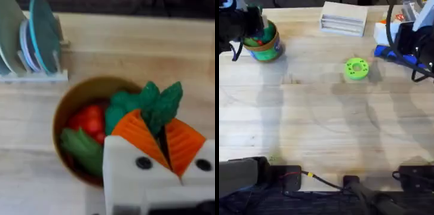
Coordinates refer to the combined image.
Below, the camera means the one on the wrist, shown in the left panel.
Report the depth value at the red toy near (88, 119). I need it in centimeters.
29.4
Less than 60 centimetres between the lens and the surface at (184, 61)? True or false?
true
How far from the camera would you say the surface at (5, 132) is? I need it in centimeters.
34.3
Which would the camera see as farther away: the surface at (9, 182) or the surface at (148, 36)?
surface at (148, 36)
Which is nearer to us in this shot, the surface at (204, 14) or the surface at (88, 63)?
surface at (88, 63)
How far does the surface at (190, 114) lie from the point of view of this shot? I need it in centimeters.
38.0
